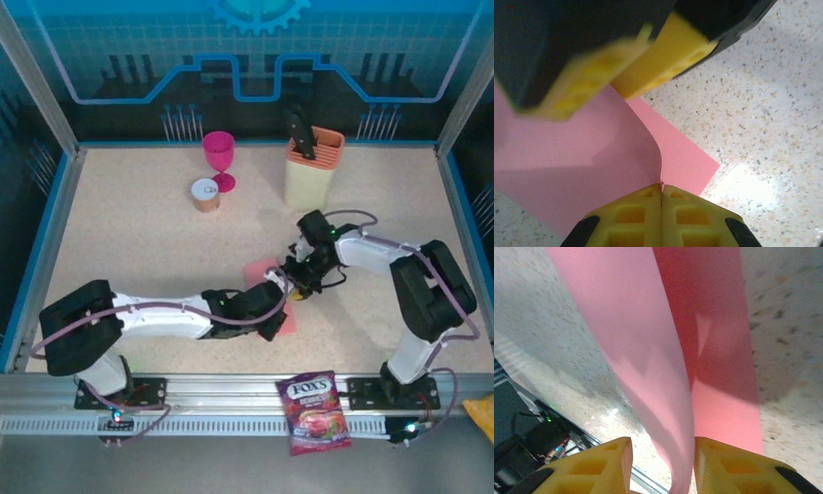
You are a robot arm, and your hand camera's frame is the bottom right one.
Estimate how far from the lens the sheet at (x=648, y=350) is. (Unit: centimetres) about 12 centimetres
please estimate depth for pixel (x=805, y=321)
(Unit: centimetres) about 6 centimetres
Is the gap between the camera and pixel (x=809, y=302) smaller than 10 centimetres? yes
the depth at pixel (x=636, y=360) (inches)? about 5 inches
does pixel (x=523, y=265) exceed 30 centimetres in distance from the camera no
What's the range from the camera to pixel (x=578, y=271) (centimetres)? about 12 centimetres
